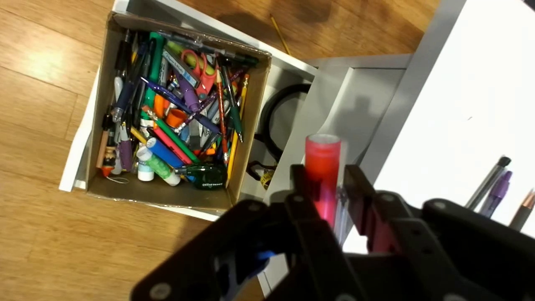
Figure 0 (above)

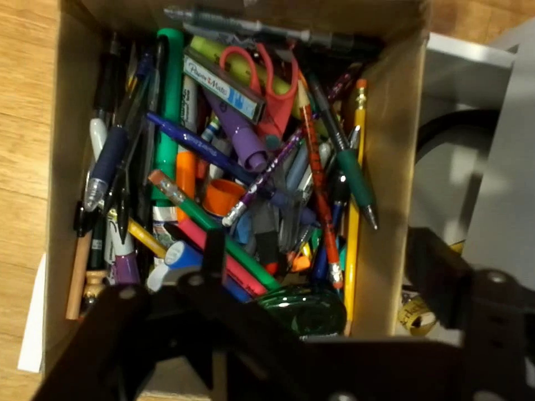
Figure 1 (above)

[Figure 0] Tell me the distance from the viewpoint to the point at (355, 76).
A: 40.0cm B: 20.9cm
A
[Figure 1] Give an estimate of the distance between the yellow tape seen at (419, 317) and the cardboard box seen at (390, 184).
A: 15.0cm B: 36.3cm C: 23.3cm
C
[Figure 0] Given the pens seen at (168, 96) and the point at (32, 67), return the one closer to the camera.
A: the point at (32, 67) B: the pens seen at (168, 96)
B
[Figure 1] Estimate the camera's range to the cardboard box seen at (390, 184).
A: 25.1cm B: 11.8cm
A
